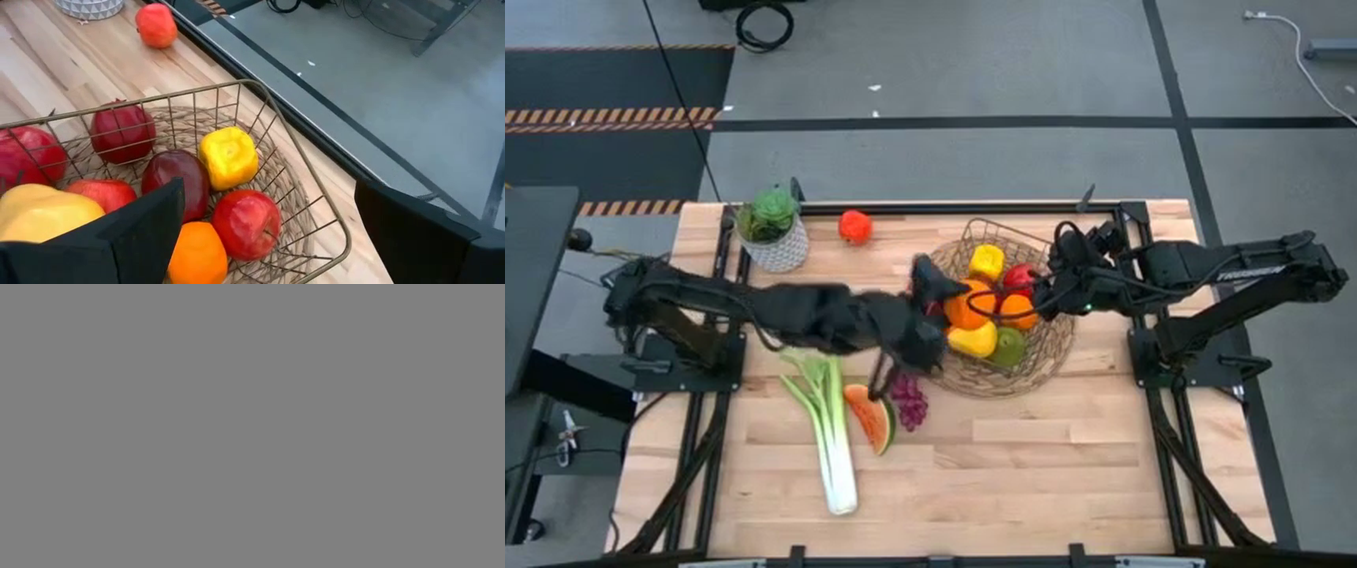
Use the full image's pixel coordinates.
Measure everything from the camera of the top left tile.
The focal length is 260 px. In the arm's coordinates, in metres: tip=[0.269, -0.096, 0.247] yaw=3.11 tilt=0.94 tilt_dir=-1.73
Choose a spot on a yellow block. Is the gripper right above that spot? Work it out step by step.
Yellow block: pixel (227, 156)
Spot straight below the gripper: (229, 257)
Offset right in the image ≈ -0.009 m
Offset up in the image ≈ 0.112 m
Image right, in the arm's axes = (cos(yaw), sin(yaw)) = (cos(3.11), sin(3.11)) = (-1.000, 0.032)
Image up, in the arm's axes = (-sin(yaw), cos(yaw)) = (-0.032, -1.000)
Move = offset right × image right + offset up × image up = -0.009 × (-1.000, 0.032) + 0.112 × (-0.032, -1.000) = (0.005, -0.112) m
New position = tip + move = (0.269, -0.096) + (0.005, -0.112) = (0.274, -0.208) m
Length of the move = √(0.005² + (-0.112)²) = 0.112 m
Lined up (within 0.02 m)? 0.112 ≥ 0.02, so no
